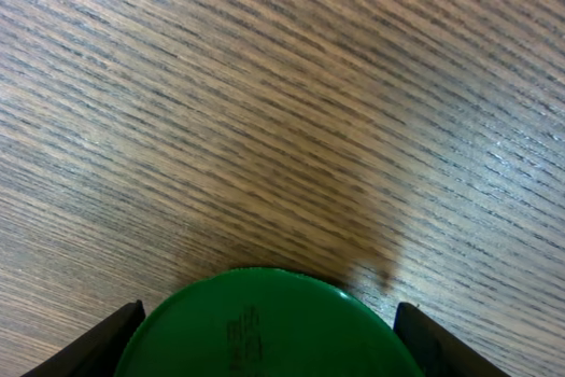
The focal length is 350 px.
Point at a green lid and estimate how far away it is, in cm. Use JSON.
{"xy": [259, 327], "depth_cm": 7.7}
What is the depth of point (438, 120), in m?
0.076
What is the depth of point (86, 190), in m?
0.093
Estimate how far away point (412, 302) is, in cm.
10.3
